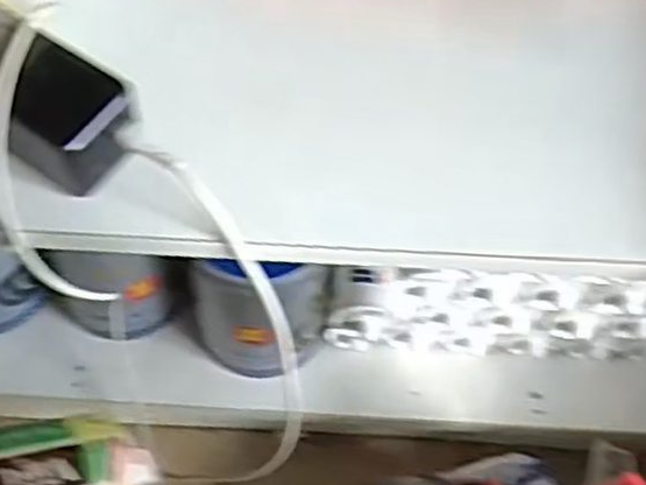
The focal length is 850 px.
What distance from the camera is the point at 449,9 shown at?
57.7 cm

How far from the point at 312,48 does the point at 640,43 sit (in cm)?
21.0

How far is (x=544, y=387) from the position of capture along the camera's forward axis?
733 millimetres

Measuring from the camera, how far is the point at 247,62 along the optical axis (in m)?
0.590

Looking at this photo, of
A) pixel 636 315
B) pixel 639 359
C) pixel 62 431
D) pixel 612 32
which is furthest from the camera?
pixel 639 359

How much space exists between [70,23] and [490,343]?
1.382ft

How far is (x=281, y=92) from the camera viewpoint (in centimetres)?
59.6

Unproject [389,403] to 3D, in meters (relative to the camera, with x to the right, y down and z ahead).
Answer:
(0.058, 0.142, 0.756)

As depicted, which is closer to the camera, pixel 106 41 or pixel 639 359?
pixel 106 41

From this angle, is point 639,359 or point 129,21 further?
point 639,359

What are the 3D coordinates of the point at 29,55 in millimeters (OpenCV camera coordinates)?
(-154, -98, 439)

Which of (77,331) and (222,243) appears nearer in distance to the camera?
(222,243)

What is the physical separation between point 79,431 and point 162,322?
30.6 centimetres

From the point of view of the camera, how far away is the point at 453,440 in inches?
28.82

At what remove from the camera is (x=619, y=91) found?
54.1 cm

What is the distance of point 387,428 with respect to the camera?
2.396 feet

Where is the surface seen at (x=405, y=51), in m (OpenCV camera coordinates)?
(0.056, -0.130, 0.588)

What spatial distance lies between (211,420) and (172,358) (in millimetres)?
63

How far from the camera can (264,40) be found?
589 mm

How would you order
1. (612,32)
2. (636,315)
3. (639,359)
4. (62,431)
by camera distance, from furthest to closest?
1. (639,359)
2. (636,315)
3. (612,32)
4. (62,431)

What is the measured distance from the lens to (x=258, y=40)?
58.8 cm

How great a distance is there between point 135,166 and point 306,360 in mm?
332

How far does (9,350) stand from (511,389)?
43.5 centimetres
